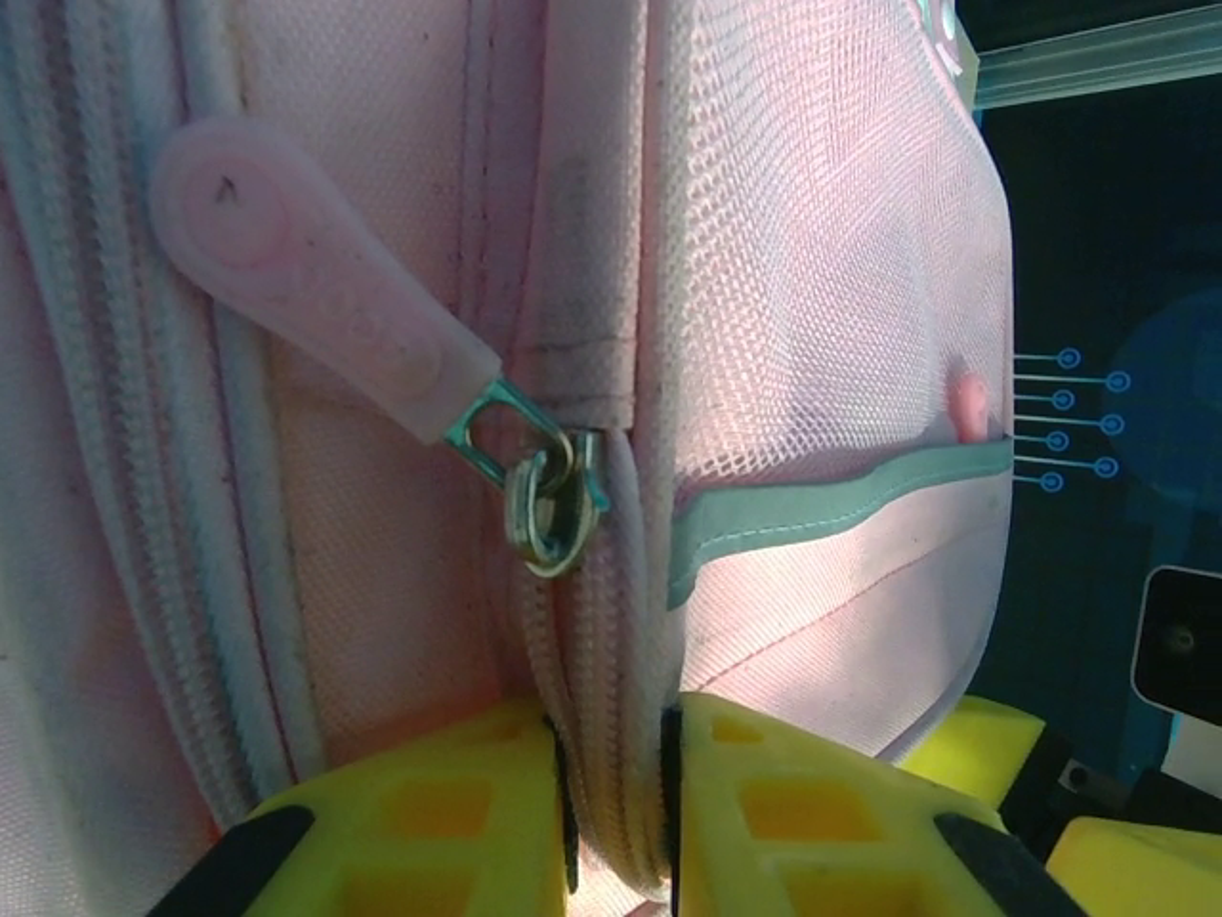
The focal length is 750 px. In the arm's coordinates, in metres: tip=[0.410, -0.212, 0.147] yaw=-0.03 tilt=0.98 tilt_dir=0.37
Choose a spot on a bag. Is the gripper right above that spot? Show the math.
Bag: pixel (201, 650)
Going straight down, the gripper lands at: (542, 700)
Offset right in the image ≈ -0.042 m
Offset up in the image ≈ 0.020 m
Image right, in the arm's axes = (cos(yaw), sin(yaw)) = (cos(-0.03), sin(-0.03)) = (1.000, -0.030)
Image up, in the arm's axes = (-sin(yaw), cos(yaw)) = (0.030, 1.000)
Move = offset right × image right + offset up × image up = -0.042 × (1.000, -0.030) + 0.020 × (0.030, 1.000) = (-0.041, 0.021) m
New position = tip + move = (0.410, -0.212) + (-0.041, 0.021) = (0.369, -0.191) m
Length of the move = √((-0.041)² + 0.021²) = 0.046 m
Lined up (within 0.02 m)? 0.046 ≥ 0.02, so no
